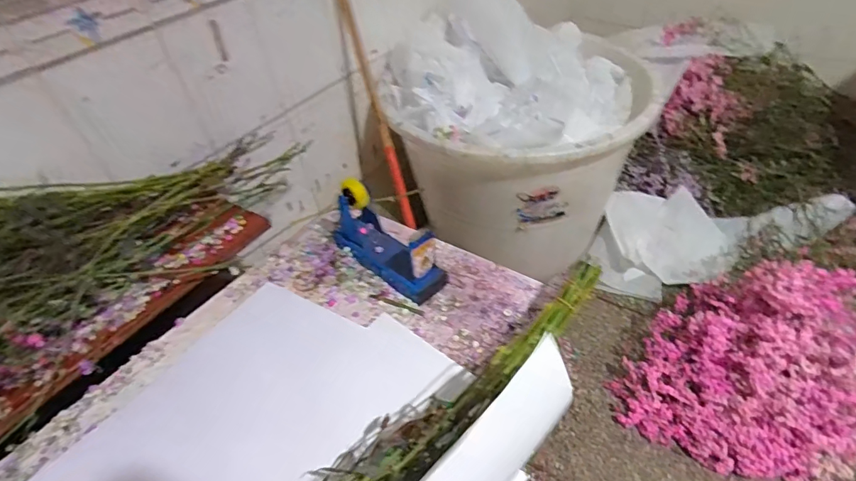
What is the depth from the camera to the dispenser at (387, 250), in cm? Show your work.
Opposite edges: (338, 204), (447, 282)
True size across the line of sight ≈ 19.9 cm
Size in pixels = √((447 − 338)² + (282 − 204)²) = 134 px
Focal length ≈ 470 px
Distance = focal length × true size ÷ size in pixels = 470 × 19.9 ÷ 134 = 69.8 cm
